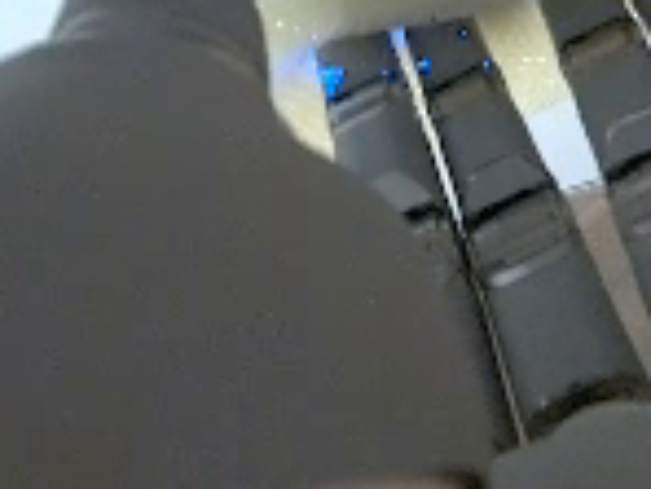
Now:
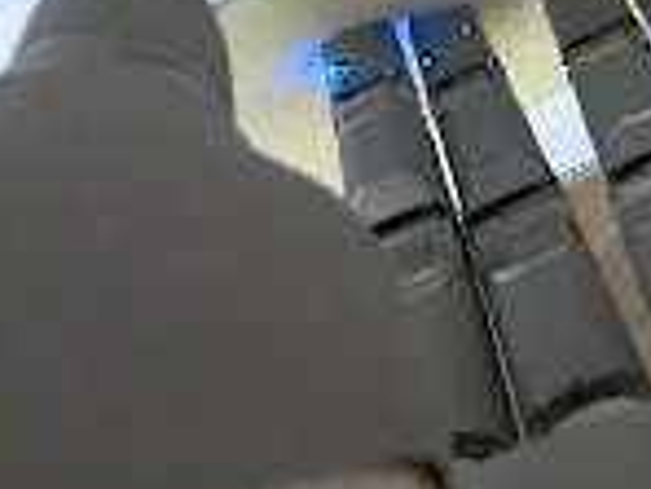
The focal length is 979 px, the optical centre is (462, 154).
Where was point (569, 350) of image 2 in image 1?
on the gripper
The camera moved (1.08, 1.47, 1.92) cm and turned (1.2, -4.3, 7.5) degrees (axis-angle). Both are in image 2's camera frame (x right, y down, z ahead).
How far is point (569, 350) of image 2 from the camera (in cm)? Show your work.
Same point in image 1: it moves with the camera, so can't triangulate
Estimated depth ≈ 10.0 cm
